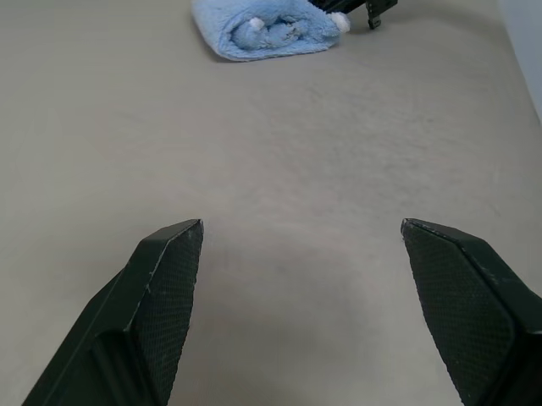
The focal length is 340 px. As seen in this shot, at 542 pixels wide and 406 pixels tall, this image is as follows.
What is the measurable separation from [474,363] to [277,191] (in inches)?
5.48

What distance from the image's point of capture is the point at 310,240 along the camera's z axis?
0.561ft

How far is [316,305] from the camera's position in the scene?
0.140 meters

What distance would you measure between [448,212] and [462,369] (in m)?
0.136

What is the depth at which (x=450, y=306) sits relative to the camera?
0.250 feet

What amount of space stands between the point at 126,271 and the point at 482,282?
0.071m

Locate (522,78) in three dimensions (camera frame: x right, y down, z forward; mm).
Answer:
(234, -119, 308)

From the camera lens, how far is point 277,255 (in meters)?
0.162

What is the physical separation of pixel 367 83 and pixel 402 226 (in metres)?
0.215

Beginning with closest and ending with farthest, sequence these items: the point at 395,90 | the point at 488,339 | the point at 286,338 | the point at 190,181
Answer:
the point at 488,339 < the point at 286,338 < the point at 190,181 < the point at 395,90

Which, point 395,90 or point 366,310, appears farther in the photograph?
point 395,90

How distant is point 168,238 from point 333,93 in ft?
0.750

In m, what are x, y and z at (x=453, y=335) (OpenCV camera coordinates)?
(0.041, 0.030, 0.075)

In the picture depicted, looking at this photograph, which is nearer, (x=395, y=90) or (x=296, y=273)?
(x=296, y=273)

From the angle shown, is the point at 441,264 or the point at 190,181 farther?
the point at 190,181

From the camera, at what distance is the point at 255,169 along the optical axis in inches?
8.15

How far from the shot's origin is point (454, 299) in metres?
0.074

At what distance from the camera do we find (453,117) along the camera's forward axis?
0.256 metres

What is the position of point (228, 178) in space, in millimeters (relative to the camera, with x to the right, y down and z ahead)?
(-26, -16, 201)

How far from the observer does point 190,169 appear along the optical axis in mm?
205

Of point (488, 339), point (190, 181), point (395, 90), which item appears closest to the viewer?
point (488, 339)

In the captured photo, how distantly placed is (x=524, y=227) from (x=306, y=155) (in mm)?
133

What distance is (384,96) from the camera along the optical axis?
271mm
